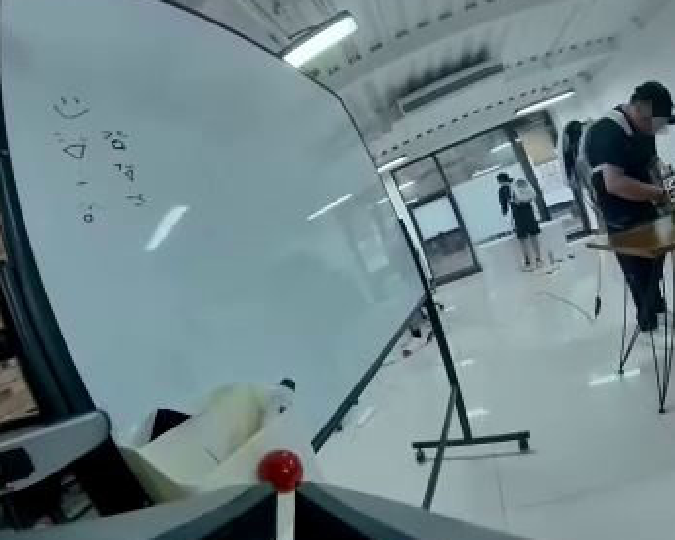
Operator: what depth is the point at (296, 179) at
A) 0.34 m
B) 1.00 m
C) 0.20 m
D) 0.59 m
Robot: D) 0.59 m
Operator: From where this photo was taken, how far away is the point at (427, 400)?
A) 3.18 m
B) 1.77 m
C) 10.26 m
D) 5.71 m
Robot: B) 1.77 m
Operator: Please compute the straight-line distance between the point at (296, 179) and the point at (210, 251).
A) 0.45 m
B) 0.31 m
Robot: B) 0.31 m
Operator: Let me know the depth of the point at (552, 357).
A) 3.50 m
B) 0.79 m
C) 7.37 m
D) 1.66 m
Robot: D) 1.66 m
